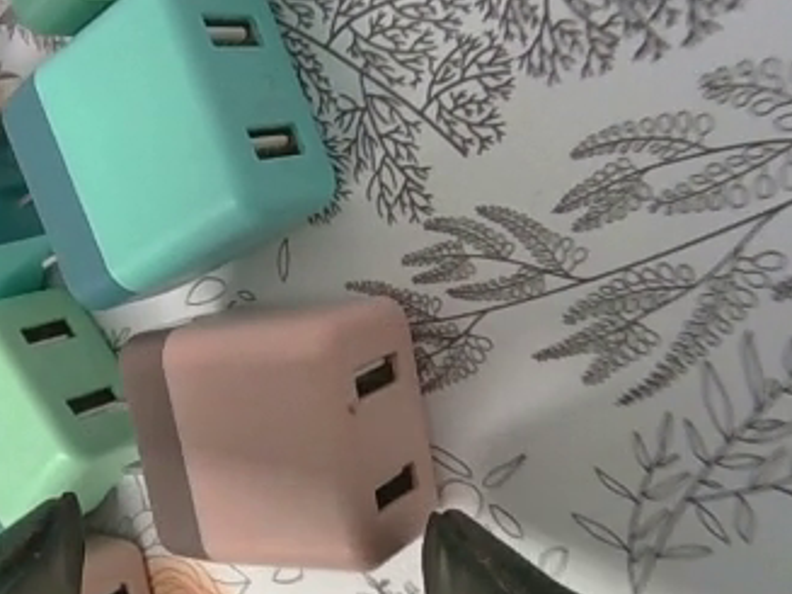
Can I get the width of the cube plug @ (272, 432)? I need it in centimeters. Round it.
about 5 centimeters
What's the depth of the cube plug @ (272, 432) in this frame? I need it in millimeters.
about 145 millimeters
